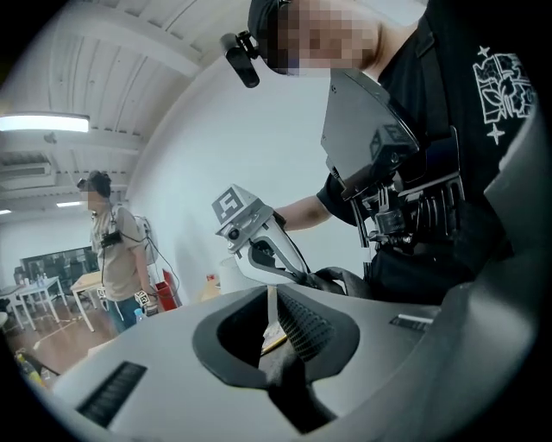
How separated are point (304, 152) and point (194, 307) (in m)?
0.638

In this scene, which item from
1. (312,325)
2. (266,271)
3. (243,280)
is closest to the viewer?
(312,325)

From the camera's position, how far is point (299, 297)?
7.8 centimetres

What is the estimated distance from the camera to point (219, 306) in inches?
2.68

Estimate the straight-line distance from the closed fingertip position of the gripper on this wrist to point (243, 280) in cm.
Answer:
27.5

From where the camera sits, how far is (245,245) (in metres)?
0.209

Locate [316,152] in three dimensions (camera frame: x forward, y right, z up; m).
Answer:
(0.530, 0.201, 0.295)

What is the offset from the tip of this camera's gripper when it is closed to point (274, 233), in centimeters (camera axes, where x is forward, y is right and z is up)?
(8.5, -0.4, 3.0)

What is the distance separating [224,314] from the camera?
61 millimetres

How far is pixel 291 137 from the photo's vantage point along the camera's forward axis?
0.568 m

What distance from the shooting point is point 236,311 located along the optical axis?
0.065 m

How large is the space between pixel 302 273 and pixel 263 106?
84.1cm

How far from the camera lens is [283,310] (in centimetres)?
9.1

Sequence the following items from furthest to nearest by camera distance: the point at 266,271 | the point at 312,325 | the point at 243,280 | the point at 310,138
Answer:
1. the point at 310,138
2. the point at 243,280
3. the point at 266,271
4. the point at 312,325

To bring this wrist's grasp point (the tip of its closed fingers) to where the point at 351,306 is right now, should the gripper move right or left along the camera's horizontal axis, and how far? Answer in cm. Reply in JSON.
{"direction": "right", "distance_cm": 3.7}

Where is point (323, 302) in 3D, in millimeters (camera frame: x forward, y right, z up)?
(68, 32, -52)

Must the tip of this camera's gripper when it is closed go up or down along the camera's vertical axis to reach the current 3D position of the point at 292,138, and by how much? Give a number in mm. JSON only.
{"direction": "up", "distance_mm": 437}

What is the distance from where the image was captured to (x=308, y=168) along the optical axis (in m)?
0.554

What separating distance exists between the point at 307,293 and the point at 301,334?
0.094ft

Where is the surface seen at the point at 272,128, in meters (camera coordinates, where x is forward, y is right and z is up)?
(0.600, 0.005, 0.469)

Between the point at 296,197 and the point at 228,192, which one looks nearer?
the point at 228,192

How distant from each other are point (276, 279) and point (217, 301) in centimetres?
10.1

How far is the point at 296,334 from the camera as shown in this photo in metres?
0.075

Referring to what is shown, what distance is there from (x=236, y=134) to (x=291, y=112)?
34.0cm

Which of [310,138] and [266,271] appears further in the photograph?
[310,138]

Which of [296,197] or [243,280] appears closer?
[243,280]

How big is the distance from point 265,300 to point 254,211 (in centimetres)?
14.7
